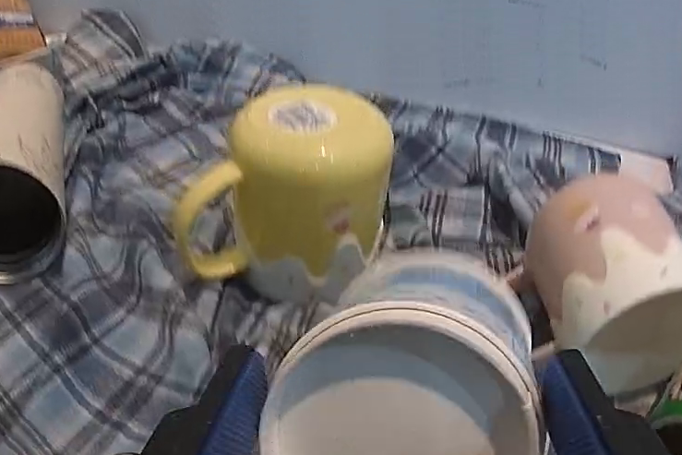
<question>Which edge should a side-to-side scan start from, right or left, if the pink-and-white cup near (623, 279) is meant to come after the yellow mug?
Options: left | right</question>
<answer>left</answer>
<question>In pixel coordinates with the origin at the top-left and y increasing downward, which has the larger y value: the cream flask or the pink-and-white cup near (623, 279)?
Options: the pink-and-white cup | the cream flask</question>
<answer>the pink-and-white cup</answer>
<question>Which way should a wrist camera swing, right or left, to re-center its view from the yellow mug to the cream flask?
Options: left | right</question>
<answer>left</answer>
<question>If the arms must not cross, with one working from the image's left and the other from its right, which object goes to the right arm, the blue-and-white cup near (411, 408) or the cream flask?
Options: the blue-and-white cup | the cream flask</question>
<answer>the blue-and-white cup</answer>
<question>If this image were projected onto a thin translucent screen, which side of the blue-and-white cup near (411, 408) would the pink-and-white cup near (623, 279) seem to be on, right or left, to someone standing beside the projector?
Options: left | right</question>
<answer>right</answer>
<question>If y coordinates were measured upward from the bottom edge of the photo, which of the pink-and-white cup near (623, 279) or the cream flask would have the larger y?
Options: the cream flask | the pink-and-white cup</question>
<answer>the cream flask</answer>
